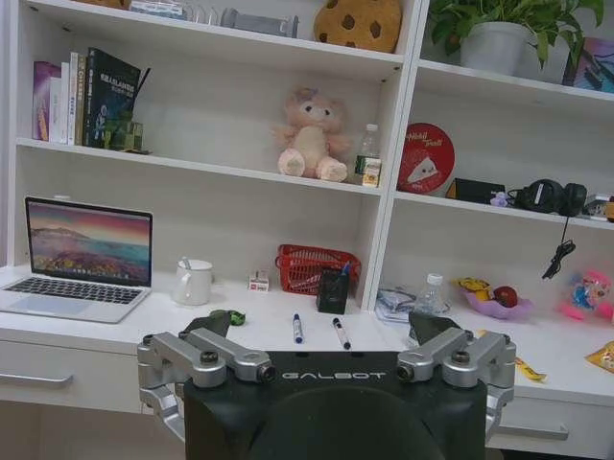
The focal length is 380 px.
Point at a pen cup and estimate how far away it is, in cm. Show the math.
Location: (331, 299)
Endpoints: (329, 313), (335, 270)
Size in the image = √((335 - 329)² + (313 - 270)²) = 43 px
Physical size ≈ 11.7 cm
Distance from the camera = focal length × physical size / size in the image = 380 × 11.7 / 43 = 103.4 cm
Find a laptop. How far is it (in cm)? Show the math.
Location: (90, 251)
Endpoints: (30, 256), (150, 270)
Size in the image = √((150 - 30)² + (270 - 256)²) = 121 px
Physical size ≈ 29.6 cm
Distance from the camera = focal length × physical size / size in the image = 380 × 29.6 / 121 = 93.0 cm
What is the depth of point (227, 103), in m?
1.189
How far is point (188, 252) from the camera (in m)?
1.259
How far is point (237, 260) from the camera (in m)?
1.276
